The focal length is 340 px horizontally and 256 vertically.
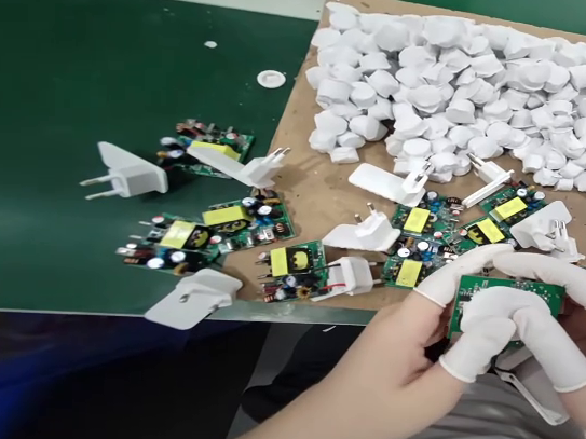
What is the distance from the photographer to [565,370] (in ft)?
0.360

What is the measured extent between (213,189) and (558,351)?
0.968ft

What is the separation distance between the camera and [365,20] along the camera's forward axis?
28.5cm

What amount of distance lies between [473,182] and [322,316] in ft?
0.598

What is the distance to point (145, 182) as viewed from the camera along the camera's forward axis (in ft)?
1.055

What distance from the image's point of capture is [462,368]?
0.134 meters

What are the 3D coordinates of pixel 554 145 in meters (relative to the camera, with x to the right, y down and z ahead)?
(0.186, -0.080, 0.211)

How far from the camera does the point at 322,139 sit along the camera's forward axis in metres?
0.278

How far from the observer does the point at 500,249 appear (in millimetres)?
156

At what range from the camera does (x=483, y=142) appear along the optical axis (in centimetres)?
23.6

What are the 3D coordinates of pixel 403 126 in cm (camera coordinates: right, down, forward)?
(7.0, -8.9, 24.0)

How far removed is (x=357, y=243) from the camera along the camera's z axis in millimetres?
241

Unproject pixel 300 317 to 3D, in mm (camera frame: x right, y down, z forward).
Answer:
(4, 96, 283)

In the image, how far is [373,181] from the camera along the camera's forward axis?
0.248 meters
